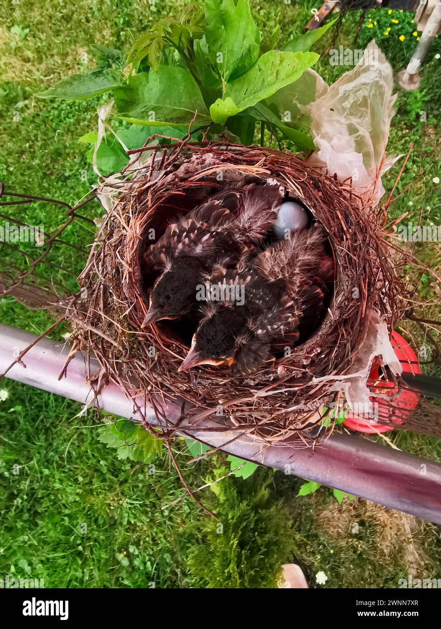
To fit around the nestling bird at [265, 305], the fingers should spread 5.2 cm.
The estimated width of the bird nest at [170, 341] is 16.8 cm.
The pale blue egg is approximately 2.1 cm in width.
